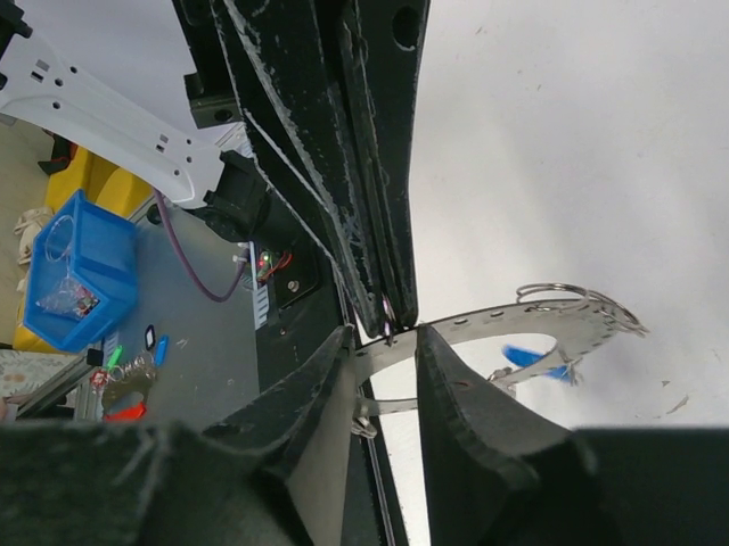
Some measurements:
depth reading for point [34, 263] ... 909 mm
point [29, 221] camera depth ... 2723 mm
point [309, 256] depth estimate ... 601 mm
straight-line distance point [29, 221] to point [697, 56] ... 3125 mm
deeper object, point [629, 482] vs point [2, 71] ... point [2, 71]
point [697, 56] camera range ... 387 mm
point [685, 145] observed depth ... 369 mm
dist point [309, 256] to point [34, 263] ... 609 mm
